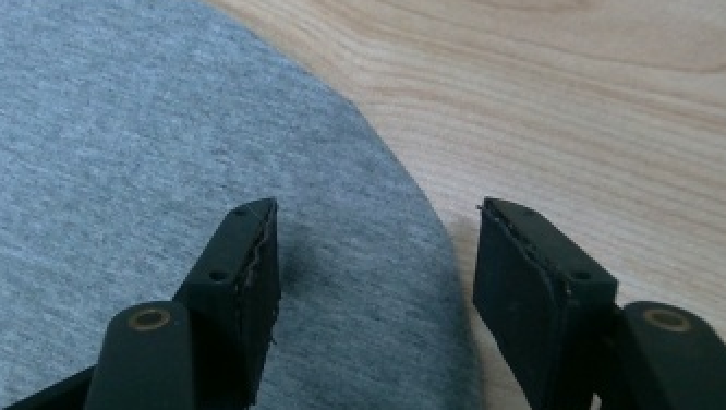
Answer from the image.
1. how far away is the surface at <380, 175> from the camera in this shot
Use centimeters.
11.7
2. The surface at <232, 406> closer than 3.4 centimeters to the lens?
No.
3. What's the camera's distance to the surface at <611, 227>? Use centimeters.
11.7
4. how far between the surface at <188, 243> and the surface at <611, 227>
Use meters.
0.102
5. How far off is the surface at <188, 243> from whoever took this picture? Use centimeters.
11.2
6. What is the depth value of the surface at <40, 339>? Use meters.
0.108
